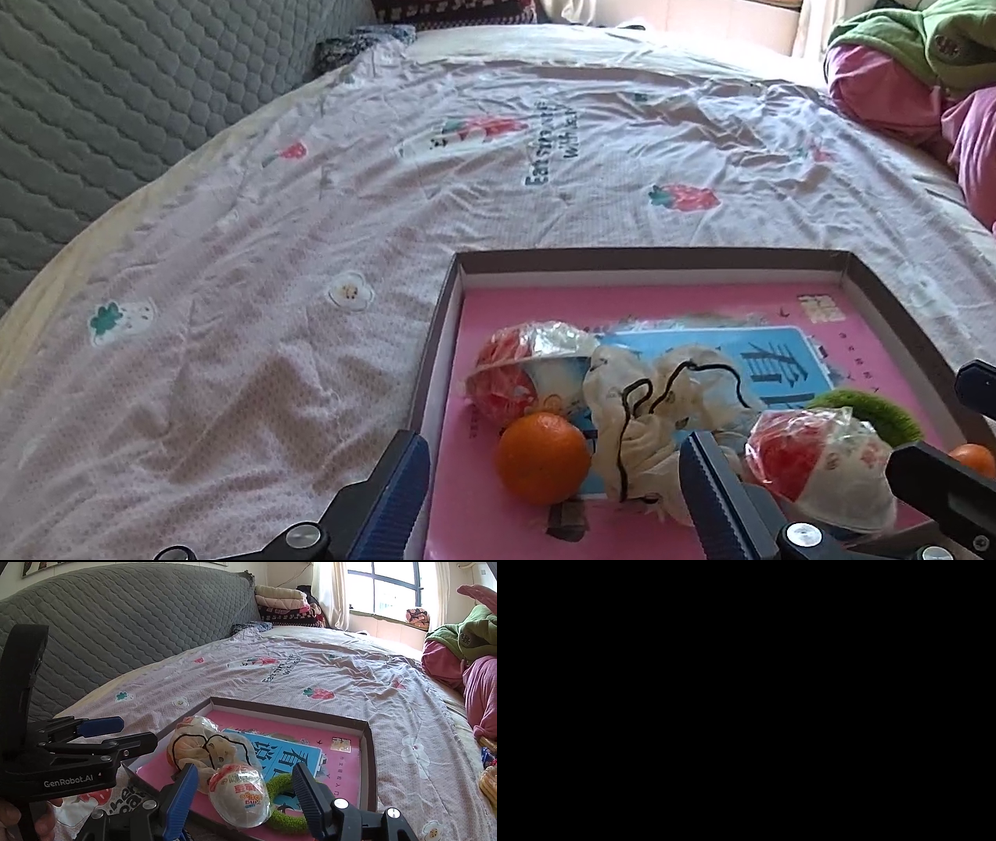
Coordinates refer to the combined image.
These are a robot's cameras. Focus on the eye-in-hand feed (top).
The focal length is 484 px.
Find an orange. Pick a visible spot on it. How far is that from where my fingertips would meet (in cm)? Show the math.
Where the fingertips would meet: pixel (558, 439), depth ≈ 13.1 cm
Orange: pixel (544, 459), depth ≈ 18.9 cm
Ahead = object depth − fingertip depth = 18.9 − 13.1 = 5.8 cm
Right of the fingertips ≈ -0.6 cm
Down from the fingertips ≈ 2.4 cm
Distance = √(ahead² + right² + down²) = √(5.8² + (-0.6)² + 2.4²) = 6.3 cm
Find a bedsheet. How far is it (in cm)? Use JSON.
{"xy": [255, 263], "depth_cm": 33.6}
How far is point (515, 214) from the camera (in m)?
0.420
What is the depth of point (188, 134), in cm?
60.9
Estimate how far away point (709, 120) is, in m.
0.618
